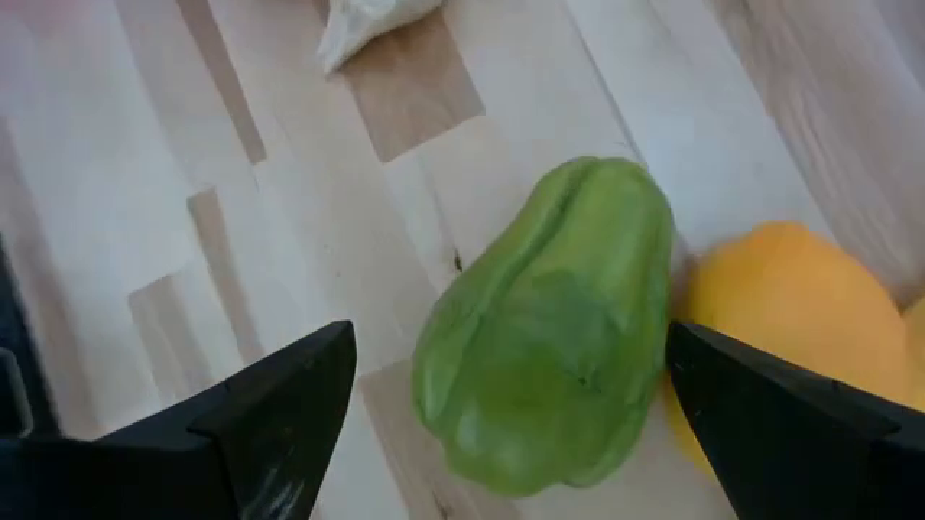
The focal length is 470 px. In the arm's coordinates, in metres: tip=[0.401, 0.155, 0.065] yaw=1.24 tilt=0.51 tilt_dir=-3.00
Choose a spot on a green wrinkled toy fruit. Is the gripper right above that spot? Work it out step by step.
Green wrinkled toy fruit: pixel (538, 354)
Where the gripper would land: (519, 339)
Gap right in the image ≈ 0.005 m
Gap up in the image ≈ -0.003 m
Image right, in the arm's axes = (cos(yaw), sin(yaw)) = (cos(1.24), sin(1.24)) = (0.325, 0.946)
Image up, in the arm's axes = (-sin(yaw), cos(yaw)) = (-0.946, 0.325)
Move = gap right * image right + gap up * image up = 0.005 * (0.325, 0.946) + (-0.003) * (-0.946, 0.325) = (0.004, 0.004) m
Target = tip + move = (0.401, 0.155) + (0.004, 0.004) = (0.405, 0.159) m
Distance to move = sqrt(0.004^2 + 0.004^2) = 0.006 m
Lined up (within 0.02 m)? 0.006 < 0.02, so yes
